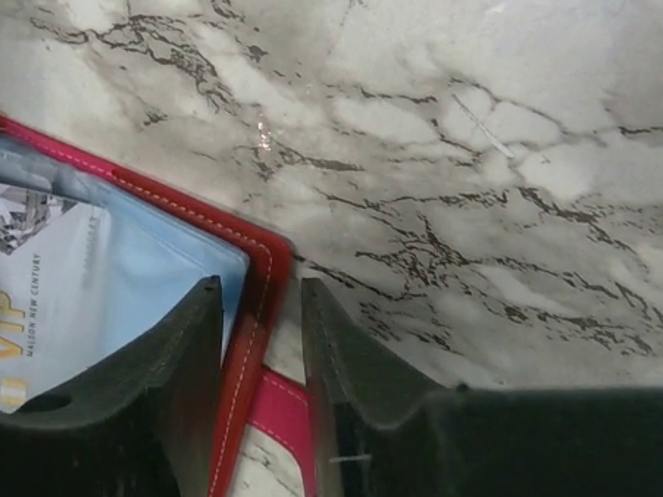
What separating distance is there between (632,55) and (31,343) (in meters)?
0.183

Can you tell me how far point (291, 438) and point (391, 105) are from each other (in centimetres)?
10.1

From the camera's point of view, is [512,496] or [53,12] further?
[53,12]

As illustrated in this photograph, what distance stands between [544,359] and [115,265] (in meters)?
0.116

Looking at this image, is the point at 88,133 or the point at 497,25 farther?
the point at 88,133

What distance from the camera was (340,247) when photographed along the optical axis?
146mm

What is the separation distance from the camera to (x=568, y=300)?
0.131 meters

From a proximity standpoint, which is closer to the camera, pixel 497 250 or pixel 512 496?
pixel 512 496

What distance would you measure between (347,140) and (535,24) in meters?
0.046

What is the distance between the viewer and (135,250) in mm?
161

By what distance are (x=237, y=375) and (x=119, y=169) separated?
68mm

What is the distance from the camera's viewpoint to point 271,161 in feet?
0.473

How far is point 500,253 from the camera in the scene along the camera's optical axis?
0.133 metres

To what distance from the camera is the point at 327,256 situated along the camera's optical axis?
148mm

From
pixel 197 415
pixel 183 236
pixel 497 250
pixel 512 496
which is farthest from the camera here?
pixel 183 236

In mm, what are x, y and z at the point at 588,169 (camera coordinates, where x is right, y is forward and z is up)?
(52, 121, 16)

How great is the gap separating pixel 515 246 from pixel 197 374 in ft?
0.242

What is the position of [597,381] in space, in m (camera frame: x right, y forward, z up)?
(0.059, 0.135, -0.030)

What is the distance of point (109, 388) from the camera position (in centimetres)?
7.8

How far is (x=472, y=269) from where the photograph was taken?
5.36 inches

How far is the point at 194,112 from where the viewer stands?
5.77 inches

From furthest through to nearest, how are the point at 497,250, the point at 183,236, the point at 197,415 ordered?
the point at 183,236
the point at 497,250
the point at 197,415

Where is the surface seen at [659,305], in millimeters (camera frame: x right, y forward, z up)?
(68, 125, -12)
